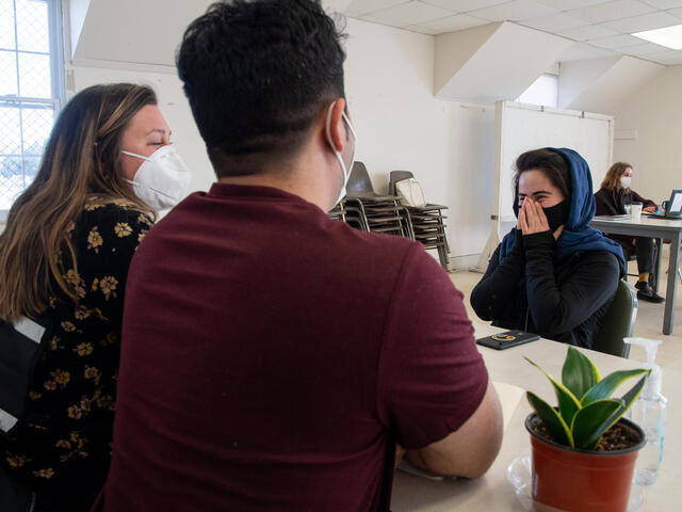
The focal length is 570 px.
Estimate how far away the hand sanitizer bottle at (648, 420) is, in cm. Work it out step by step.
Edge pixels: (643, 337), (649, 486)
True size ≈ 22.5 cm
Apparent size = √((649 - 643)² + (486 - 337)²) = 149 px
Depth = focal length × true size / apparent size = 570 × 22.5 / 149 = 86.1 cm
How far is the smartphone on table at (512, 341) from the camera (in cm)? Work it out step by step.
Edge pixels: (476, 343), (539, 337)
True size ≈ 17.0 cm
Apparent size = √((539 - 476)² + (343 - 337)²) = 63 px
Depth = focal length × true size / apparent size = 570 × 17.0 / 63 = 153.8 cm
